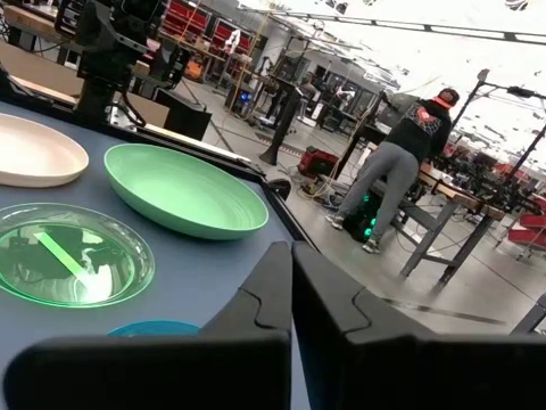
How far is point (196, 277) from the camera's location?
0.400 m

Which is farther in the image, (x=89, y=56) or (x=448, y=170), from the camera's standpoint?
(x=448, y=170)

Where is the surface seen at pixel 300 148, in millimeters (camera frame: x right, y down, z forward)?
(370, -769, 5087)

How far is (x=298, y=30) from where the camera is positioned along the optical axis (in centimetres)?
502.6

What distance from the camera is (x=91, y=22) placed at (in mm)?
455

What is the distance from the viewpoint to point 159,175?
60.3 cm

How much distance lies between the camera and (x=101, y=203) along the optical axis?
0.445m

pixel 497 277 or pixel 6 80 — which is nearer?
pixel 6 80

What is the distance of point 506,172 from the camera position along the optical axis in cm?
359.5

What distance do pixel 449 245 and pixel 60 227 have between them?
13.012 feet

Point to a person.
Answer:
(400, 161)

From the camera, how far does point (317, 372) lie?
77mm

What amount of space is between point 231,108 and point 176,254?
4.935 meters

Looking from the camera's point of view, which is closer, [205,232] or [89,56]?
[205,232]

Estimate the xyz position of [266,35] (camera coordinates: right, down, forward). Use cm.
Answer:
(-9.0, -223.5, 488.3)

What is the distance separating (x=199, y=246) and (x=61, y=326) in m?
0.213

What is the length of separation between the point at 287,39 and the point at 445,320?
3919 millimetres

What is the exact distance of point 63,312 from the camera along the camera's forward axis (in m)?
0.275
